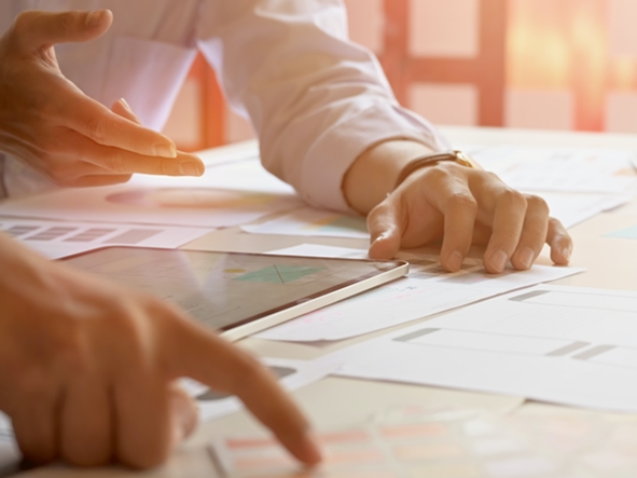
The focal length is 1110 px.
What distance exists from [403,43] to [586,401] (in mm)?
3633

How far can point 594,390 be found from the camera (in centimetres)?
59

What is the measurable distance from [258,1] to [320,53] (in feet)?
0.40

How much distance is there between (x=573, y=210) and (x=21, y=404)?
0.86 m

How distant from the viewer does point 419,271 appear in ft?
3.03

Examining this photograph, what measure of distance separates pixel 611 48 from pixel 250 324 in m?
3.43

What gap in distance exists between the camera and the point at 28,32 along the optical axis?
3.24ft

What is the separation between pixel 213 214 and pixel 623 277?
50cm

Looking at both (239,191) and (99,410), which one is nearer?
(99,410)

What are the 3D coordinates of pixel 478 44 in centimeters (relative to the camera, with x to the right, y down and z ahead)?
(58, -70, 403)

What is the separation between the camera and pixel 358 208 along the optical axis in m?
1.21

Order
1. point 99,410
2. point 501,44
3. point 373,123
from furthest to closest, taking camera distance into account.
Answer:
point 501,44 > point 373,123 > point 99,410

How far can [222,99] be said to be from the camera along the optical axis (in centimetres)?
434

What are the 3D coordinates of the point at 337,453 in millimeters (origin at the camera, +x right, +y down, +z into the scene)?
(9, 99, 511)

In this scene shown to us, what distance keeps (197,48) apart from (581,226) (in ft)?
2.36

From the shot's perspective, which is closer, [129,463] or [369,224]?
[129,463]

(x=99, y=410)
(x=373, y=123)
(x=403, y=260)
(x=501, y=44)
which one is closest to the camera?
(x=99, y=410)

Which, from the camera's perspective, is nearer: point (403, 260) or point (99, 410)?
point (99, 410)

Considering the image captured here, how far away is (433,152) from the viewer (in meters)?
1.16

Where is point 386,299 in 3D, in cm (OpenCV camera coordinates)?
(5, 4, 81)

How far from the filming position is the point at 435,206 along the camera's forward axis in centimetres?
104

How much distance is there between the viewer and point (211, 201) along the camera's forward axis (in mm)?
1322

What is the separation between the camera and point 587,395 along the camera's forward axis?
1.92ft
